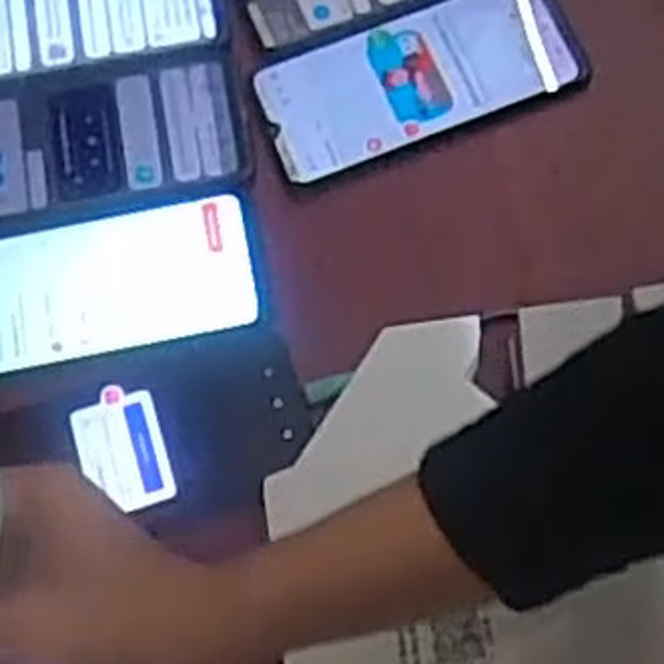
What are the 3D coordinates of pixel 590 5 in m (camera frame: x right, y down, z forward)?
(0.136, -0.172, 0.663)

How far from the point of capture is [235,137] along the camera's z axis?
0.65 metres

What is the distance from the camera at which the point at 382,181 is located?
646 millimetres

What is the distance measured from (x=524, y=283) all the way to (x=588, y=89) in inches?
4.14

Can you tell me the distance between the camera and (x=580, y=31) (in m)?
0.66

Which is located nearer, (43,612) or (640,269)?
(43,612)

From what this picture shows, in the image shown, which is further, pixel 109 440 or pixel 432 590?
pixel 109 440

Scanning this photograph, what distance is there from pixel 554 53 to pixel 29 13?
279 millimetres

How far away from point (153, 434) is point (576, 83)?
27.7 cm

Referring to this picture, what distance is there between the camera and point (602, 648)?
552 mm

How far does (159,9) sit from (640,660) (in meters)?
0.40

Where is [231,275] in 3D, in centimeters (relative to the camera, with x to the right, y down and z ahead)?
(-4.9, -2.8, 62.5)

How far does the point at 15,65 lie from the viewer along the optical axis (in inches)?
26.16

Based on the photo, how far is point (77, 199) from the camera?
0.64 metres

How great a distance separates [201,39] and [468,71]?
0.462ft

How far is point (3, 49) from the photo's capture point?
0.67 meters

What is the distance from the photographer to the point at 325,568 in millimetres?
468

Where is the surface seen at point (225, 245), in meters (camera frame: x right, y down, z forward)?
(-0.052, -0.043, 0.632)

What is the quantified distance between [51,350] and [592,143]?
292mm

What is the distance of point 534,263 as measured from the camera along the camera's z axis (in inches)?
25.93

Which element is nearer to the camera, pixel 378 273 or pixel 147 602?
pixel 147 602
